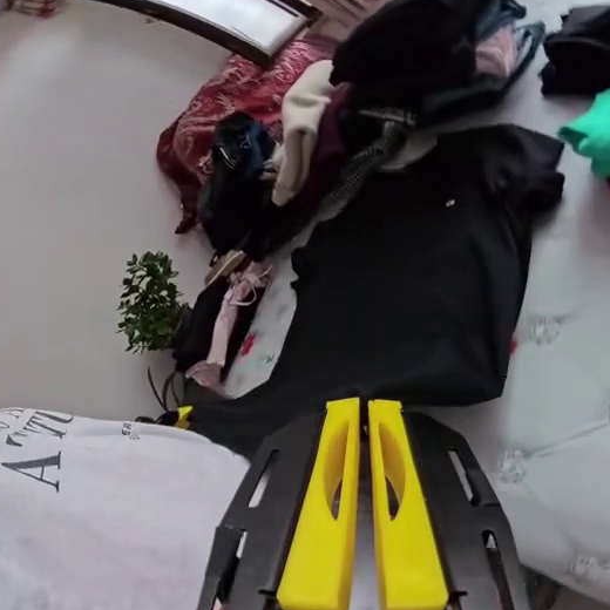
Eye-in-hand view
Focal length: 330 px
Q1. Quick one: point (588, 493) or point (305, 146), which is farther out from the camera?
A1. Point (305, 146).

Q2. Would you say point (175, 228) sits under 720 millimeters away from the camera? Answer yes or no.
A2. No.

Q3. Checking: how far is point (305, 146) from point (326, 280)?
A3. About 333 millimeters.

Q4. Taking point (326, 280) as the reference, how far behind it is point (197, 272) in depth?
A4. About 1039 millimeters.

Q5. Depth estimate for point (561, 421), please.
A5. About 216 millimeters.

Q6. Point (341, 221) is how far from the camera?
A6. About 748 millimeters.

